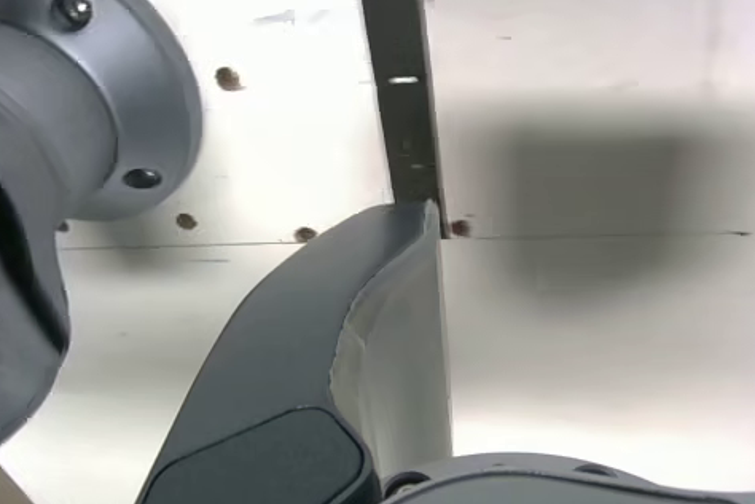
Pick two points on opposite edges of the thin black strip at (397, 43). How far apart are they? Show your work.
Real span ≈ 1.9 cm
Edges: (370, 47), (425, 40)
Apparent span = √((425 - 370)² + (47 - 40)²) = 55 px
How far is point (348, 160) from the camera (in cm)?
23.6
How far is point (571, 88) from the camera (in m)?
0.212
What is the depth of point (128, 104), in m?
0.207
